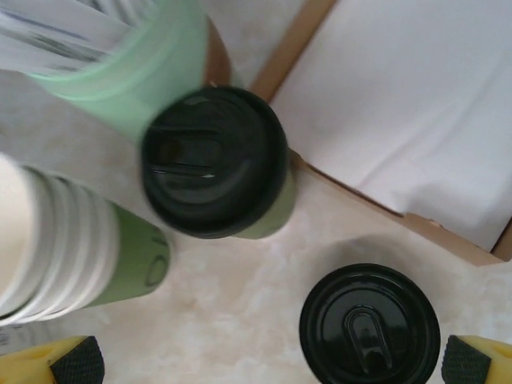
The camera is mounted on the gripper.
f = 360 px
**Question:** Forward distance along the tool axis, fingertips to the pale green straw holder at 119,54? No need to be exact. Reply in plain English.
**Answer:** I'd say 12 cm.

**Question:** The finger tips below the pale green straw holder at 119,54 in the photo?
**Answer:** Yes.

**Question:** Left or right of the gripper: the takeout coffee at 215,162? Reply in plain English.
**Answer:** Left, no doubt.

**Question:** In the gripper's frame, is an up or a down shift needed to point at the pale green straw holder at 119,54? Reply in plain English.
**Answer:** Shift up.

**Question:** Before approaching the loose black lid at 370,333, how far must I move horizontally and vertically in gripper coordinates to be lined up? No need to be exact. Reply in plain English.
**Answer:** Move 7 cm to the right and 10 cm down.

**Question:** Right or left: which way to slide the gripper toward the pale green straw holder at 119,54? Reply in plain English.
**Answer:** Pretty sure it's left.

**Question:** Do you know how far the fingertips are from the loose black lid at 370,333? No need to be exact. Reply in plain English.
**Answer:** roughly 17 cm

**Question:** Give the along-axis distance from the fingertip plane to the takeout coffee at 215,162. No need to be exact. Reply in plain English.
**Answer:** Approximately 11 cm.

